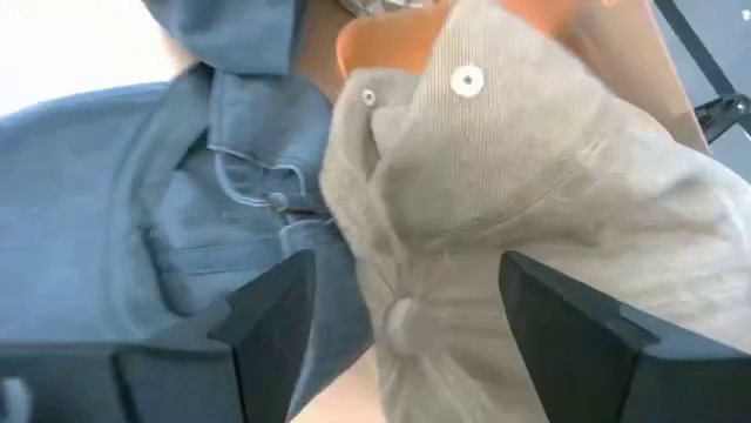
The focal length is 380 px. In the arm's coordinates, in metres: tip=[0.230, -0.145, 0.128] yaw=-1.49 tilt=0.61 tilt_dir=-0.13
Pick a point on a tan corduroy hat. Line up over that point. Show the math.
Tan corduroy hat: pixel (515, 201)
Going straight down, the gripper lands at: (394, 277)
Gap right in the picture ≈ 0.030 m
Gap up in the picture ≈ 0.020 m
Picture right, in the arm's axes = (cos(yaw), sin(yaw)) = (cos(-1.49), sin(-1.49)) = (0.081, -0.997)
Picture up, in the arm's axes = (-sin(yaw), cos(yaw)) = (0.997, 0.081)
Move = gap right × picture right + gap up × picture up = 0.030 × (0.081, -0.997) + 0.020 × (0.997, 0.081) = (0.022, -0.028) m
Goal = tip + move = (0.230, -0.145) + (0.022, -0.028) = (0.252, -0.173) m
Distance to move = √(0.022² + (-0.028)²) = 0.036 m
Lined up already (within 0.02 m)? 0.036 ≥ 0.02, so no
